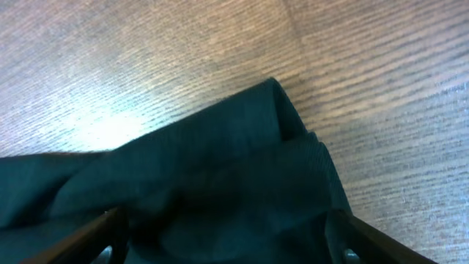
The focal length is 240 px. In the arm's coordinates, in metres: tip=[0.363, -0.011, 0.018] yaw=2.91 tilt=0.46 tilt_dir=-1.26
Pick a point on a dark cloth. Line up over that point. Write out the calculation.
Dark cloth: pixel (223, 182)
Going straight down, the gripper lands at: (242, 201)
Error right in the picture ~ -0.009 m
Error up in the picture ~ 0.009 m
Picture right, in the arm's axes = (cos(yaw), sin(yaw)) = (cos(2.91), sin(2.91)) = (-0.973, 0.230)
Picture up, in the arm's axes = (-sin(yaw), cos(yaw)) = (-0.230, -0.973)
Move = error right * picture right + error up * picture up = -0.009 * (-0.973, 0.230) + 0.009 * (-0.230, -0.973) = (0.007, -0.011) m
Target = tip + move = (0.363, -0.011) + (0.007, -0.011) = (0.370, -0.022) m
Distance to move = sqrt(0.007**2 + (-0.011)**2) = 0.013 m
Lined up already (within 0.02 m)? 0.013 < 0.02, so yes
